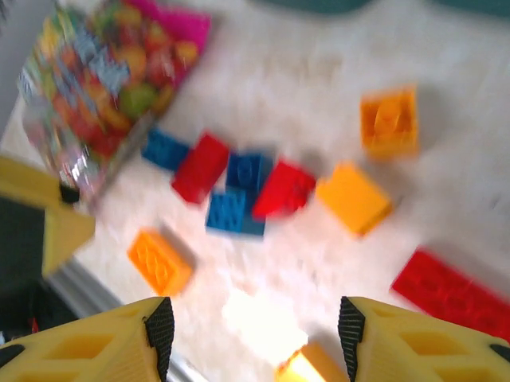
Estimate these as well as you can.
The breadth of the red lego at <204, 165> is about 35 millimetres.
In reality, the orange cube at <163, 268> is 37 millimetres wide.
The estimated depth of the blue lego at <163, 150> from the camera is 279 millimetres.
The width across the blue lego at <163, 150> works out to 36 millimetres.
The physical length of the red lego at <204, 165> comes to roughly 60 millimetres.
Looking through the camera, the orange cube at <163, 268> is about 274 millimetres away.
